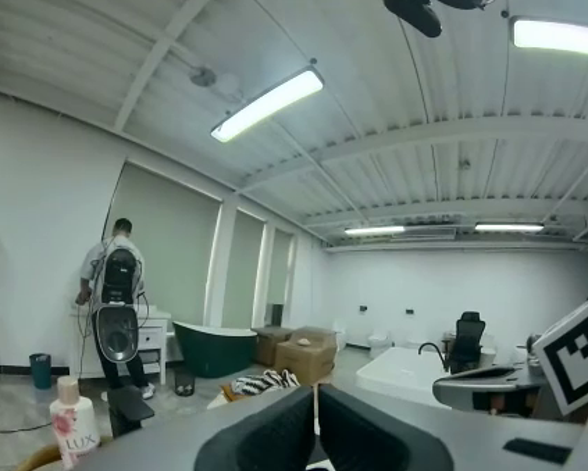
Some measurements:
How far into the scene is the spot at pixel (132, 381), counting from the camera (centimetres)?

approximately 143.5 centimetres

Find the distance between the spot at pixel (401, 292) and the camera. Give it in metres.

approximately 4.187 metres

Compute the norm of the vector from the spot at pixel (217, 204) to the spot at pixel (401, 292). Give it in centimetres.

approximately 410.0 centimetres

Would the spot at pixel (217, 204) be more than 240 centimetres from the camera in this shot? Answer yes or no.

yes

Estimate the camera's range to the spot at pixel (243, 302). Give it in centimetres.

approximately 345.7 centimetres

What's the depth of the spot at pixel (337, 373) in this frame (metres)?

approximately 2.745 metres

